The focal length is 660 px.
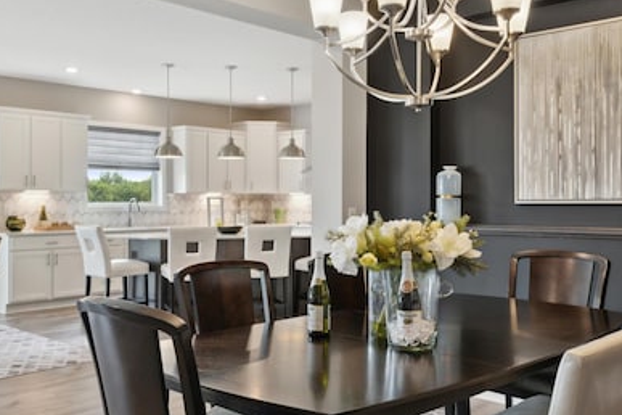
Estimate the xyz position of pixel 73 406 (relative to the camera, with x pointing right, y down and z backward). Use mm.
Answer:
(-1371, 1144, -3709)

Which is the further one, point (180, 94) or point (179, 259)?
point (180, 94)

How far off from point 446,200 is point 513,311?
159cm

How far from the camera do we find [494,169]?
4.13 m

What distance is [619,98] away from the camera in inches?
142

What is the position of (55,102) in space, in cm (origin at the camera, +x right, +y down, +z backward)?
(-305, -126, -769)

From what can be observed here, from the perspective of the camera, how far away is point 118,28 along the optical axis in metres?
5.34

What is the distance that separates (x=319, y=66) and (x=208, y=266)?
248 centimetres

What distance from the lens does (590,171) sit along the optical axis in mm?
3713

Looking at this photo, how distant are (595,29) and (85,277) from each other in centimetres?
533

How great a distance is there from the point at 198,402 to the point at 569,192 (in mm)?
3014

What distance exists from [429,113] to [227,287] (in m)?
2.24

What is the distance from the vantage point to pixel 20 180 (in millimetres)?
7032

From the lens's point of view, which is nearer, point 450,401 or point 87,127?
point 450,401

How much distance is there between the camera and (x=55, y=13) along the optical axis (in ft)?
16.0

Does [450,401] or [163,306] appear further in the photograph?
[163,306]

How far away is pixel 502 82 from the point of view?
13.4 feet

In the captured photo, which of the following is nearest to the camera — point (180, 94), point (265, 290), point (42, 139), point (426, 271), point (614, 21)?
point (426, 271)

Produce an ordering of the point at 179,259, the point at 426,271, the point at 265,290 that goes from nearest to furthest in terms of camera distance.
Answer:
the point at 426,271 → the point at 265,290 → the point at 179,259

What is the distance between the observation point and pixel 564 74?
3.80 m

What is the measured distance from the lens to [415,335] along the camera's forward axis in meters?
1.89

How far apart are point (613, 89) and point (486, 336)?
2116 millimetres

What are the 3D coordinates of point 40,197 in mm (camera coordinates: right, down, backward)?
(-3172, -122, -7549)
